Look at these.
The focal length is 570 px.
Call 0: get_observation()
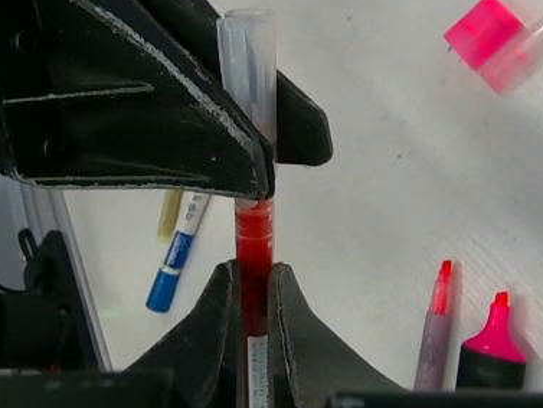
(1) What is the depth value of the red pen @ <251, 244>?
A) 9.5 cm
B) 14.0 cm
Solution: B) 14.0 cm
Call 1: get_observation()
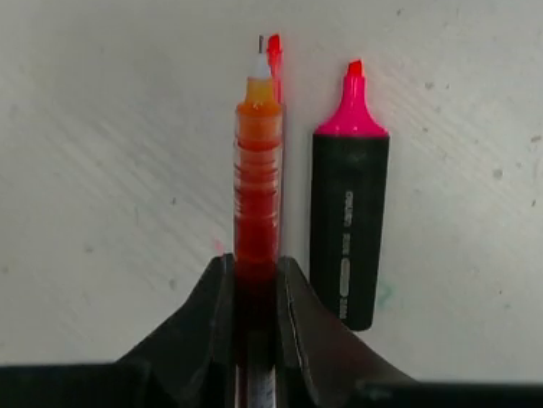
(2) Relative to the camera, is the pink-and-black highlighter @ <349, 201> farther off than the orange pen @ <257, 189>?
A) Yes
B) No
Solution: A) Yes
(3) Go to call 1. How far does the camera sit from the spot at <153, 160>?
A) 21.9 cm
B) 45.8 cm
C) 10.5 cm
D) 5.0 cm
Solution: A) 21.9 cm
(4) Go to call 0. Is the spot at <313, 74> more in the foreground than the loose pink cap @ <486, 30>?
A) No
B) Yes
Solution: A) No
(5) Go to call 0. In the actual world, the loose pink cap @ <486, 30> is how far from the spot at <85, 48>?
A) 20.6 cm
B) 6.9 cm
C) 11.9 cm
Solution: A) 20.6 cm
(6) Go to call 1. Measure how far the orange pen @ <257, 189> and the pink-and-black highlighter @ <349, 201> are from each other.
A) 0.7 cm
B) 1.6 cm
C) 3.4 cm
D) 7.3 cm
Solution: D) 7.3 cm
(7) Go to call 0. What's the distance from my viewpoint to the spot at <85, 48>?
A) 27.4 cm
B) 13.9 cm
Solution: B) 13.9 cm
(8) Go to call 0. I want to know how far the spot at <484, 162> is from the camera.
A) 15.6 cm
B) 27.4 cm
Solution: B) 27.4 cm
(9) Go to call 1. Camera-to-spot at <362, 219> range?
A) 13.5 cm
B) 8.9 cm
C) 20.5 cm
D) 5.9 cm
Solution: C) 20.5 cm
